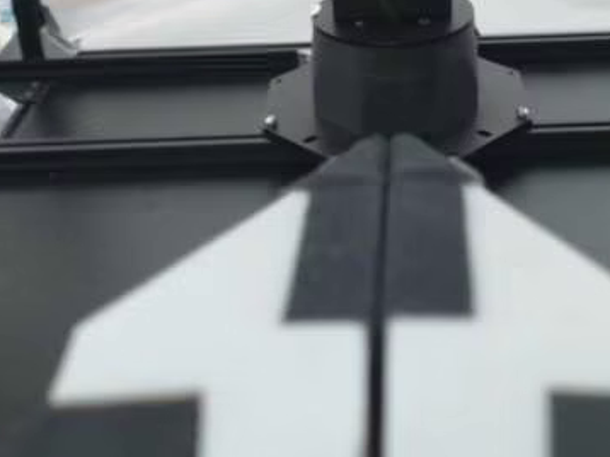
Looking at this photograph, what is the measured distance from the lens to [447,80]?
0.763m

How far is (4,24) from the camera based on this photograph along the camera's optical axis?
1.149 meters

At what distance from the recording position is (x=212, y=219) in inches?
29.33

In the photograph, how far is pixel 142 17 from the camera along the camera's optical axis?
1.010 metres

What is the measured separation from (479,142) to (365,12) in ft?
0.401

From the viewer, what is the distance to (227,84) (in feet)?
3.080

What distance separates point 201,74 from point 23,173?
0.205 metres

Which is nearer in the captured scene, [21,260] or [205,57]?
[21,260]

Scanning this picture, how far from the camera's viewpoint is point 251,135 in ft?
2.695

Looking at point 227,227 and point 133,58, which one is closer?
point 227,227

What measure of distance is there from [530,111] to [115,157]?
0.312 metres

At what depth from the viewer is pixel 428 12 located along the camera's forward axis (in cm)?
75.5

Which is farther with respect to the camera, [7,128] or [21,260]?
[7,128]

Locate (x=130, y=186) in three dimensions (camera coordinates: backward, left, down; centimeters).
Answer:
(-79.3, 12.6, -3.0)

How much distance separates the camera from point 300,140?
785 millimetres

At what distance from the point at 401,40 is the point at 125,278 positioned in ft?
0.813

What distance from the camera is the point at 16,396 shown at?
23.53 inches

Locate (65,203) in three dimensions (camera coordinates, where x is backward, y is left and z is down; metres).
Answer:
(-0.776, 0.168, -0.018)

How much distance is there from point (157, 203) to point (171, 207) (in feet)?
0.036

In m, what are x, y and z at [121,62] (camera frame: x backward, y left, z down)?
(-0.961, 0.161, -0.146)

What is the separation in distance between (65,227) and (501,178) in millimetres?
304
